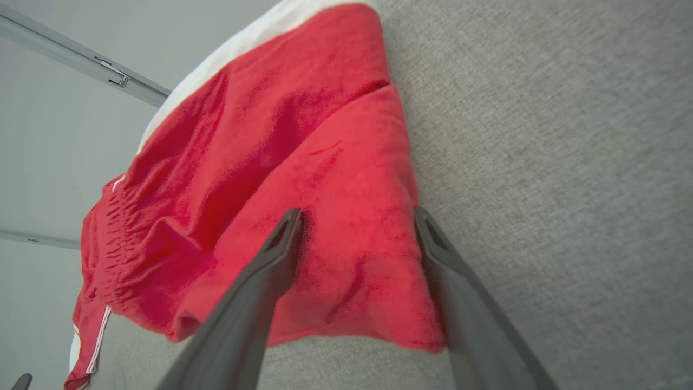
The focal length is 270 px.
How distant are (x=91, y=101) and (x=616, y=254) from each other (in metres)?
0.922

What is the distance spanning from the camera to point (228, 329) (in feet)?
0.198

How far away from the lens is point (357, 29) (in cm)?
11.2

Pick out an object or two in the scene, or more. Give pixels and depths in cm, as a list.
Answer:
- shorts [270,135]: 11.7 cm

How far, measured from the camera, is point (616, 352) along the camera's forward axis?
2.85 inches

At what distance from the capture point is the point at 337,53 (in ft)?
0.369

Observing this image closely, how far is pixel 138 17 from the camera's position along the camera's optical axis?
52.2cm

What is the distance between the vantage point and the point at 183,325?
0.128m

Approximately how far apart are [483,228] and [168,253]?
14.7 cm

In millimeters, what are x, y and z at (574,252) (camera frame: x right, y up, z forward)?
(71, -18, 81)

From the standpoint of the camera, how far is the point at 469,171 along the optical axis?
101mm

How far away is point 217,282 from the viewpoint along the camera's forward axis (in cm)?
13.1

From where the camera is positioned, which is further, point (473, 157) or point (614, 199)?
point (473, 157)

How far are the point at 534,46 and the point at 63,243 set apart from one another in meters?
1.515

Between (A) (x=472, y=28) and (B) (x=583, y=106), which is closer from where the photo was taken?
(B) (x=583, y=106)

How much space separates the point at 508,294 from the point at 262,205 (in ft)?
0.341

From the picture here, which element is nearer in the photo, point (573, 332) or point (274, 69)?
point (573, 332)

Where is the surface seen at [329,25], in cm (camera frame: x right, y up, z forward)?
(-0.7, 7.0, 11.1)
